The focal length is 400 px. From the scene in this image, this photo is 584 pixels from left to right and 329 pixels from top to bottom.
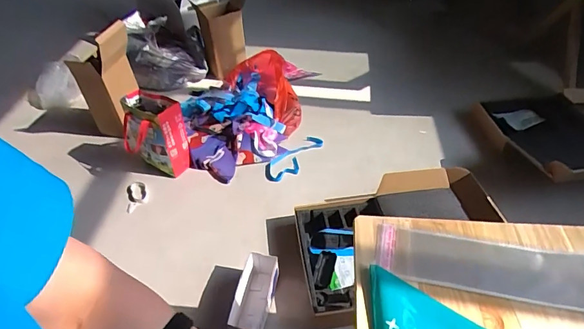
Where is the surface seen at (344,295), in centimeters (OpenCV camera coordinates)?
(14.4, 35.9, 108.7)

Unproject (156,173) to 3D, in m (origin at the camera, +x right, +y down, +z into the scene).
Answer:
(-0.506, 0.033, 1.488)

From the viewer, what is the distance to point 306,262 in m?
1.142

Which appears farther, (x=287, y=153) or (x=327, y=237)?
(x=287, y=153)

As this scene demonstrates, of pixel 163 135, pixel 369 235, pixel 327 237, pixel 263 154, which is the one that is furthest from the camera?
pixel 263 154

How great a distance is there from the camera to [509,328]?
51.4 centimetres

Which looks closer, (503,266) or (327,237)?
(503,266)

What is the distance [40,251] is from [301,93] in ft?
5.846

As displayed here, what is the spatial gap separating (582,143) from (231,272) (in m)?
1.437

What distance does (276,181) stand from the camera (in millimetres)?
1456

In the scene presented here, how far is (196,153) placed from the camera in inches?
60.97

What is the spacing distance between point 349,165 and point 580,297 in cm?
95.4

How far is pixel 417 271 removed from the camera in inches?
22.66

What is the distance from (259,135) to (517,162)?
0.883 metres

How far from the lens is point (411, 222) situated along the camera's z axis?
63.6 cm

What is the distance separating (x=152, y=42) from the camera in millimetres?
1865

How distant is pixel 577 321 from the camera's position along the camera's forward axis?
0.514 meters

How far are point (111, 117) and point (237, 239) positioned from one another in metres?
0.754

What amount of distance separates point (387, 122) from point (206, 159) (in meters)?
0.744

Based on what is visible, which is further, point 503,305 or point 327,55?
point 327,55

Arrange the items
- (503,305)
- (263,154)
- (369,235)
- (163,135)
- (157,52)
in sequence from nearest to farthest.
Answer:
1. (503,305)
2. (369,235)
3. (163,135)
4. (263,154)
5. (157,52)

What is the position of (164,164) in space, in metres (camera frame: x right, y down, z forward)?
(-0.464, -0.001, 1.441)

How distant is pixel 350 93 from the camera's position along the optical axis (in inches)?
74.85
